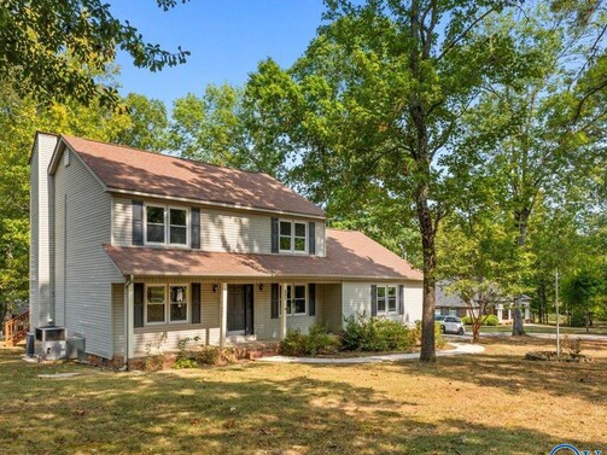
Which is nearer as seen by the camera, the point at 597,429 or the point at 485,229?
the point at 597,429

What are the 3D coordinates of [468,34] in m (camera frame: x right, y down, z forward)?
(5.27, -6.17, 15.01)

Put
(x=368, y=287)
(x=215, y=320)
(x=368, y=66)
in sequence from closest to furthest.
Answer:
(x=368, y=66)
(x=215, y=320)
(x=368, y=287)

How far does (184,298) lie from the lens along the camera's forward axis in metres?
15.6

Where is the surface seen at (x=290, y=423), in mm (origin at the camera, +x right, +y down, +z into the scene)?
(-219, 3162, 7441)

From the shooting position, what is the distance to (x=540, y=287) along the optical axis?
164ft

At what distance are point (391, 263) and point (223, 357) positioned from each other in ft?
42.6

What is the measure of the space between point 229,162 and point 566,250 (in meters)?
23.8

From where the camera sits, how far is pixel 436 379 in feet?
39.1

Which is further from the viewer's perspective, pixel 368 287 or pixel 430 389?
pixel 368 287

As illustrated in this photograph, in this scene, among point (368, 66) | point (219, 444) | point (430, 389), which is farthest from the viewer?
point (368, 66)

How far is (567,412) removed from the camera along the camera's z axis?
8502 millimetres

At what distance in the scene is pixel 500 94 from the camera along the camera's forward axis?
99.4 ft

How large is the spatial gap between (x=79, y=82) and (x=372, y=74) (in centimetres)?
843

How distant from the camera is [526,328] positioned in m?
43.0

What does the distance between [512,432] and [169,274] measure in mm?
9840

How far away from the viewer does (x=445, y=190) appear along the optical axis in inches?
570

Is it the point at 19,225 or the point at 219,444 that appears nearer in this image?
the point at 219,444

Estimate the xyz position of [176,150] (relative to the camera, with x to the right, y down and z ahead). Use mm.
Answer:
(-10389, -6318, 37516)

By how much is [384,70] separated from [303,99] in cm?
1797

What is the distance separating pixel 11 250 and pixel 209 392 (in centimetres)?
2140

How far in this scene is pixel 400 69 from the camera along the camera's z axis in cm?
1398

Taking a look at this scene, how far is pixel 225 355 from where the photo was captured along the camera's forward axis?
1510cm
